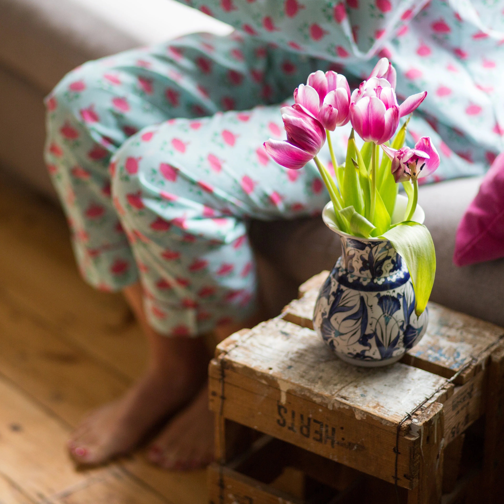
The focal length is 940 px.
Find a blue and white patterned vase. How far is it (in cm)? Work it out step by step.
Pixel: (369, 299)
Edge pixels: (369, 365), (397, 196)
Apparent size = sqrt((397 - 369)**2 + (365 - 196)**2) = 171 px
Real size ~ 18.4 cm
Distance = focal length * real size / apparent size = 940 * 18.4 / 171 = 101.1 cm
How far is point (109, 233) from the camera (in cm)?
138.6
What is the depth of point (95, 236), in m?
1.383
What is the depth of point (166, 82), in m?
1.338
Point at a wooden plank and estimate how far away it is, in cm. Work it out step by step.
Pixel: (327, 374)
Edge pixels: (235, 346), (448, 388)
Apparent size = sqrt((448 - 235)**2 + (388 - 346)**2) = 217 px
Real size ~ 23.9 cm
Distance = focal length * real size / apparent size = 940 * 23.9 / 217 = 103.5 cm
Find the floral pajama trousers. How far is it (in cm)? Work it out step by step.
Pixel: (177, 173)
Edge pixels: (162, 331), (192, 37)
Apparent size = sqrt((192 - 162)**2 + (331 - 37)**2) = 296 px
Real size ~ 41.1 cm
Distance = focal length * real size / apparent size = 940 * 41.1 / 296 = 130.5 cm
